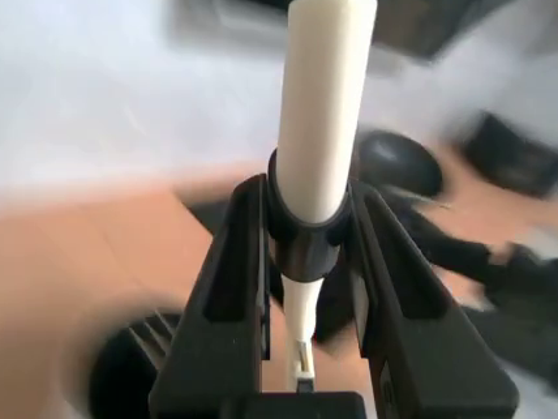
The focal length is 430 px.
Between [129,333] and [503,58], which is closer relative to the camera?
[129,333]

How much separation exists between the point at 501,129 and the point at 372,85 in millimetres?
851

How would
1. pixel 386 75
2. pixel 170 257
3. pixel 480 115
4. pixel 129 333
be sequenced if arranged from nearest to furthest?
pixel 129 333 → pixel 170 257 → pixel 386 75 → pixel 480 115

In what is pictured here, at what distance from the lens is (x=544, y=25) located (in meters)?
1.782

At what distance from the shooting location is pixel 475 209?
4.661ft

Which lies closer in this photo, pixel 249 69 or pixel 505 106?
pixel 249 69

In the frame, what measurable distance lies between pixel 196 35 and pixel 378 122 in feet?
2.629

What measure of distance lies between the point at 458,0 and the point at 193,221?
682mm

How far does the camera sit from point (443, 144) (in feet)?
6.177

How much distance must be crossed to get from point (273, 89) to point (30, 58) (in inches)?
19.60

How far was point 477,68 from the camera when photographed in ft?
5.289

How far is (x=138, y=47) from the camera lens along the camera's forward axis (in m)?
0.648

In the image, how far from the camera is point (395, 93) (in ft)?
4.321

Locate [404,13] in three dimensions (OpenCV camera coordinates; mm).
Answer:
(273, -426, 917)

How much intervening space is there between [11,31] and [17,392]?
427 millimetres

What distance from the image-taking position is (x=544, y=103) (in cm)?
183.8

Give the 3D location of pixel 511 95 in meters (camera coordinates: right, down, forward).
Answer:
(1.052, -0.515, 1.910)

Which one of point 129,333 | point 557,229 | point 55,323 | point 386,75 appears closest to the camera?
point 129,333

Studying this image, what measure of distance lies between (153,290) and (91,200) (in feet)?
0.745

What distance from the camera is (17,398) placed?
0.444 m

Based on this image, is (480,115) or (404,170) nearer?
(404,170)

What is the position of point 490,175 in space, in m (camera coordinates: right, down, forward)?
(0.868, -0.141, 1.734)

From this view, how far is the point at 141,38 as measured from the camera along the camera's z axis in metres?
0.643
